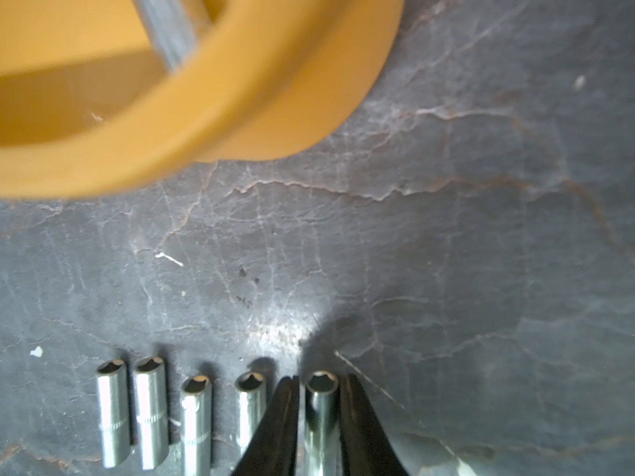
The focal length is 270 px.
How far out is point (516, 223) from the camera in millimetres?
75

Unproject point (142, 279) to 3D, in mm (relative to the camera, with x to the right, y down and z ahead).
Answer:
(-79, 17, 120)

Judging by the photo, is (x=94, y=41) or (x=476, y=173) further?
(x=94, y=41)

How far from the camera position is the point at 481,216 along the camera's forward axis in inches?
3.04

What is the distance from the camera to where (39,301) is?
5.70 inches

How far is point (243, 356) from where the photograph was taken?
109mm

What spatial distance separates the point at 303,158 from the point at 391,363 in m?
0.072

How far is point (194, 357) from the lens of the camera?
117 mm

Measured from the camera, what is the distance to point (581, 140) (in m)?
0.068

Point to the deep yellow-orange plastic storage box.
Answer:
(234, 123)

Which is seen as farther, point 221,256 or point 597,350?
point 221,256

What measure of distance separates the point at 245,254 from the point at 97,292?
8.7 centimetres

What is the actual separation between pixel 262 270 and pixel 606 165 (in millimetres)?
104

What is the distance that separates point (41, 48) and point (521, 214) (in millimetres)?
186

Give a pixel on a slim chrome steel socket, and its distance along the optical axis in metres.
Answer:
(320,421), 0.081 metres

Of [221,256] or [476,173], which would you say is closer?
[476,173]

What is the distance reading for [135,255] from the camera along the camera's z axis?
0.119 m

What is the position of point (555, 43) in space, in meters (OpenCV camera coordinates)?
(0.060, -0.046, 0.067)

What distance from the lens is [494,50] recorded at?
0.071 meters
